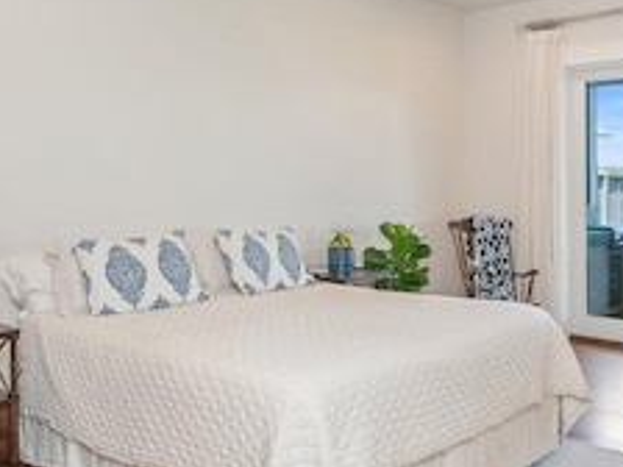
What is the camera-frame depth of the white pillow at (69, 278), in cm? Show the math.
Edge pixels: (60, 241), (72, 315)
True size across the line of sight ≈ 36.2 cm
Apparent size = √((72 - 60)² + (315 - 241)²) = 75 px
Focal length ≈ 730 px
Depth = focal length · true size / apparent size = 730 · 36.2 / 75 = 352.3 cm
